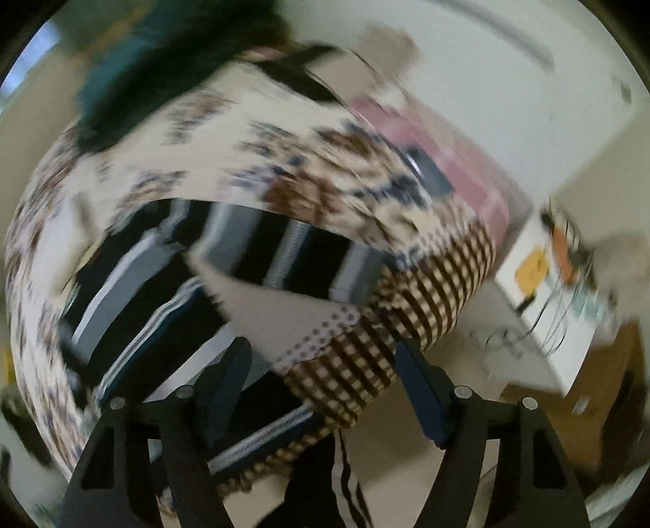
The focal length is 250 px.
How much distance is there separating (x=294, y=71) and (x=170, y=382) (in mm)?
692

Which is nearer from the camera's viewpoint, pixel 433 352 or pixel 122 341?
pixel 122 341

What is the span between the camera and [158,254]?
392 millimetres

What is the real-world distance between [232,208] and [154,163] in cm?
25.6

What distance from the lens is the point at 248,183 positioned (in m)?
0.428

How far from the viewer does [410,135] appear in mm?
451

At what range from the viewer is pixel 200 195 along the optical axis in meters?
0.423

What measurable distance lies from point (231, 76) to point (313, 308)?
2.093 feet

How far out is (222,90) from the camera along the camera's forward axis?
472 millimetres

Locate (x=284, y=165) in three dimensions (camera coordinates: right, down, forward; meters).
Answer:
(-0.071, -0.205, 0.437)

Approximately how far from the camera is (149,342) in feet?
1.142

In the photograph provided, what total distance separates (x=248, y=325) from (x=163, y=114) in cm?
60.2

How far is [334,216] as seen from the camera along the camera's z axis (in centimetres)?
41.3

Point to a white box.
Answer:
(544, 293)

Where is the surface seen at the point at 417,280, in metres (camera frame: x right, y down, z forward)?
(0.146, 0.009, 0.366)

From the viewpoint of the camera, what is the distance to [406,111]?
18.35 inches

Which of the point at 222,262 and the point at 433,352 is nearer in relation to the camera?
the point at 222,262
